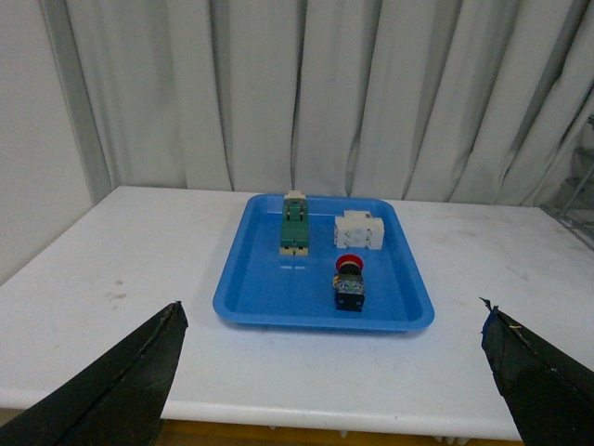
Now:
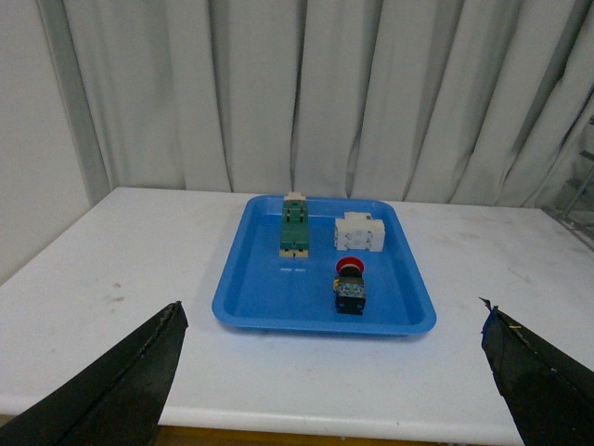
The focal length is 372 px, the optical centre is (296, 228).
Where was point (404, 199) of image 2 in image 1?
[403, 198]
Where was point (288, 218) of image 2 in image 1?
[288, 217]
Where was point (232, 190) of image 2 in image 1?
[233, 188]
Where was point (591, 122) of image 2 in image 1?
[589, 120]
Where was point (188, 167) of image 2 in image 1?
[189, 166]
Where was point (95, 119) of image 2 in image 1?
[97, 118]
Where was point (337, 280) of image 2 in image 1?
[336, 277]
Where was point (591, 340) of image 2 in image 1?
[588, 336]
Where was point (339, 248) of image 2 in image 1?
[338, 246]
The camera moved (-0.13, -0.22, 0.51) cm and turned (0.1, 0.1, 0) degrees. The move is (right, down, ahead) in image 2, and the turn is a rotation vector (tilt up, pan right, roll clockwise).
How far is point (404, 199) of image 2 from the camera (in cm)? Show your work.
In image 1: (403, 198)
Lens distortion: small
Without the rotation = (403, 198) rotated by (-0.1, -0.1, 0) degrees = (402, 199)
Shift in x = 402 − 404 = -2 px, too small to triangulate
Depth by eye ≈ 74.5 cm
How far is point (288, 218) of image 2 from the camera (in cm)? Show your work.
In image 1: (288, 217)
Lens distortion: small
Without the rotation = (288, 217) rotated by (-0.1, -0.1, 0) degrees = (287, 218)
Shift in x = 287 − 288 = -1 px, too small to triangulate
Depth by eye ≈ 59.7 cm
